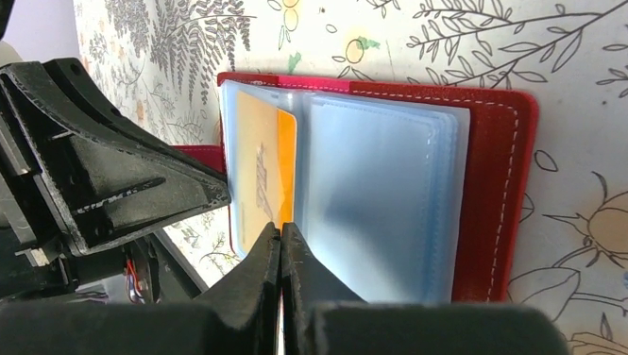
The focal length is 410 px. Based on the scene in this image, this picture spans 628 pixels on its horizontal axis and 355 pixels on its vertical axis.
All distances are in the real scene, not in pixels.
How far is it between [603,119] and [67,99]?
205 millimetres

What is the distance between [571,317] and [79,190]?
20.6 centimetres

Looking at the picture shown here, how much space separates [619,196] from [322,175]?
0.088 metres

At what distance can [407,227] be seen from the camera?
0.125 meters

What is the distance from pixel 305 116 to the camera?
155 mm

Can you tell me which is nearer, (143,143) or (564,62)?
(564,62)

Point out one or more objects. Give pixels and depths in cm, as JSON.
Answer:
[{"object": "red card holder", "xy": [498, 186], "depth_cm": 10.6}, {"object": "orange-yellow credit card", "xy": [263, 166], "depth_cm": 18.2}]

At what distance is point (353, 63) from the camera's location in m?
0.140

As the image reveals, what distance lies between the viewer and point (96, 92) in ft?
0.718

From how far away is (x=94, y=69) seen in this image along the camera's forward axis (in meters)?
0.486

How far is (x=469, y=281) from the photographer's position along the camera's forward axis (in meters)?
0.117

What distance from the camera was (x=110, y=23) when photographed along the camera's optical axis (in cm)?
39.1

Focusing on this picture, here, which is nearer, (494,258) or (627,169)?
(627,169)

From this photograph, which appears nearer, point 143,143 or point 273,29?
point 273,29

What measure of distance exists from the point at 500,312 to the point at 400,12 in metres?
0.107

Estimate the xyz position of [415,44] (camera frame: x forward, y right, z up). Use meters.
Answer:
(0.120, 0.029, 0.038)

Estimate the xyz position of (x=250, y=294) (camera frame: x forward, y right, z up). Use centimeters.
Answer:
(8.0, -1.3, -2.3)

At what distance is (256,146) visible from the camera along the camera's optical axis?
0.185m
